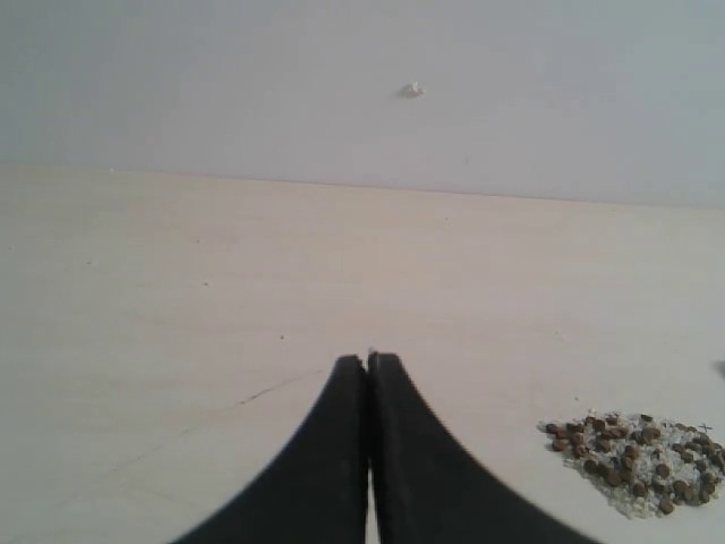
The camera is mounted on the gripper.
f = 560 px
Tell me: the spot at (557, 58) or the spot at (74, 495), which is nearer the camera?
The spot at (74, 495).
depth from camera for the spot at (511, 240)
61.8 centimeters.
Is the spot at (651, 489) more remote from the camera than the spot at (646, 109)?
No.
